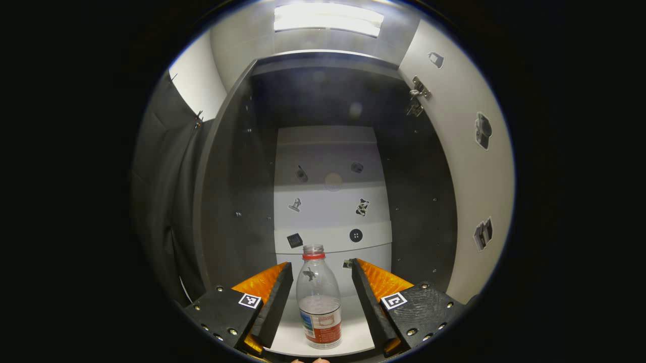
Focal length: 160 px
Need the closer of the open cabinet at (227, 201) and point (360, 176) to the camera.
The open cabinet at (227, 201)
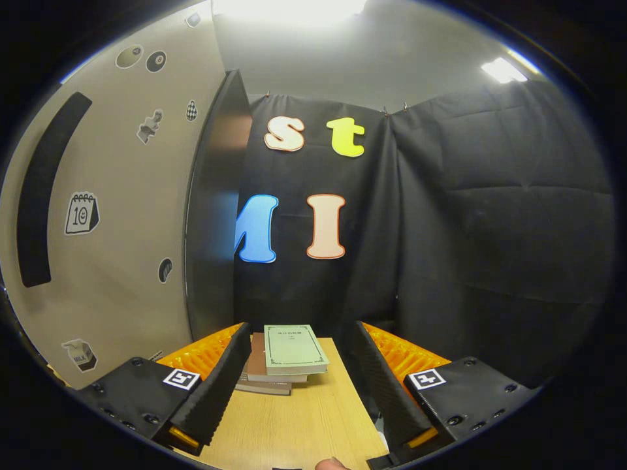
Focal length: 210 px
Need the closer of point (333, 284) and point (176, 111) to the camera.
Point (176, 111)
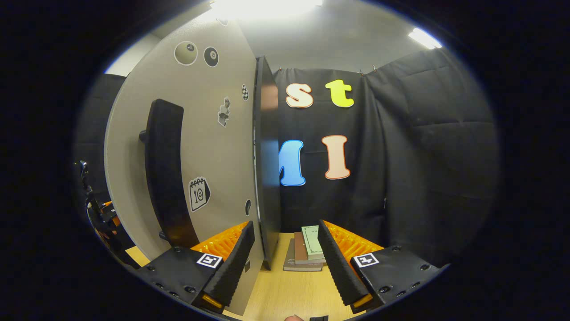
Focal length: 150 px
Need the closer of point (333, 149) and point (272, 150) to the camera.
Point (272, 150)
